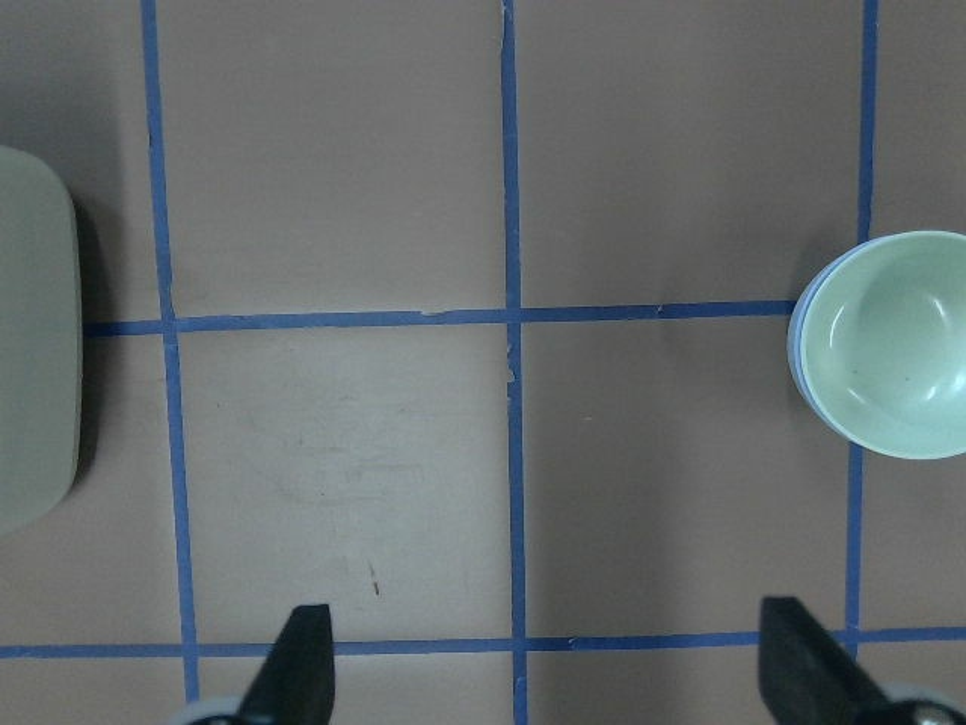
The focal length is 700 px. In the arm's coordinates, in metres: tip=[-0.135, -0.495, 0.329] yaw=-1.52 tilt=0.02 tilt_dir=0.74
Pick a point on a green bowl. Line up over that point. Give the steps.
Green bowl: pixel (891, 343)
Where the gripper would land: (512, 405)
Gap right in the picture: about 0.263 m
Gap up in the picture: about 0.043 m
Picture right, in the arm's axes = (cos(yaw), sin(yaw)) = (cos(-1.52), sin(-1.52)) = (0.051, -0.999)
Picture up, in the arm's axes = (-sin(yaw), cos(yaw)) = (0.999, 0.051)
Move = gap right * picture right + gap up * picture up = 0.263 * (0.051, -0.999) + 0.043 * (0.999, 0.051) = (0.056, -0.261) m
New position = tip + move = (-0.135, -0.495) + (0.056, -0.261) = (-0.079, -0.756) m
Distance to move = sqrt(0.056^2 + (-0.261)^2) = 0.267 m
Lined up before the move (within 0.02 m)? 0.267 >= 0.02, so no
